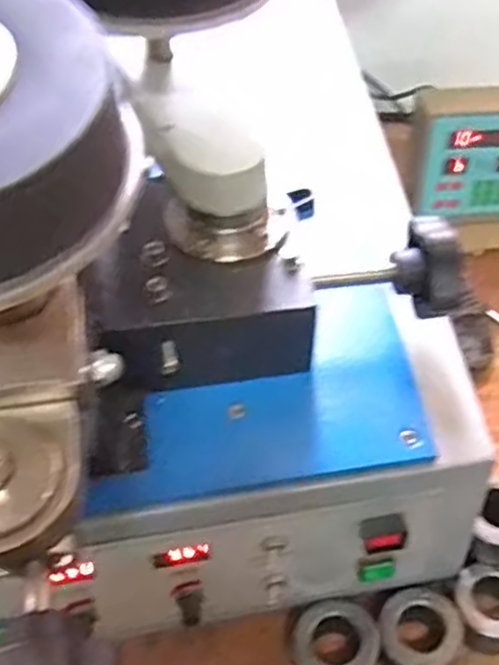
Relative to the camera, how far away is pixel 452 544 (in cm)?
47.6

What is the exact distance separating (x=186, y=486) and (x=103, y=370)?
0.129 metres

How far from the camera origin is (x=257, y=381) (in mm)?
442

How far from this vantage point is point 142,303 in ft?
1.286

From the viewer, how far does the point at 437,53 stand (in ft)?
3.281

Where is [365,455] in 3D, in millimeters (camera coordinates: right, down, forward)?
(71, 75, 412)

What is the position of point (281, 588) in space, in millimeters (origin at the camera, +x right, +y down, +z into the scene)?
(23, 175, 467)

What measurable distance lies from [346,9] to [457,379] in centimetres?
64.9

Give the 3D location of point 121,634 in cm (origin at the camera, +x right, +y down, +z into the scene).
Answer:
(-8.4, 20.7, 47.8)

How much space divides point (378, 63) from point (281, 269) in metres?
0.694

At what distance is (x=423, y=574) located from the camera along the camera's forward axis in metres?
0.497

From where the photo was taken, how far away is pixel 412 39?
972 millimetres

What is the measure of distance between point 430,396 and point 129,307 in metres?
0.190

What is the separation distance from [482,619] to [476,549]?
52mm

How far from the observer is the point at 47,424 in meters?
0.294

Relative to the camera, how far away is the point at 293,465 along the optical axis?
0.410m

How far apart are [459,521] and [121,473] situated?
22.6cm

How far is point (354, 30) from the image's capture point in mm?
943
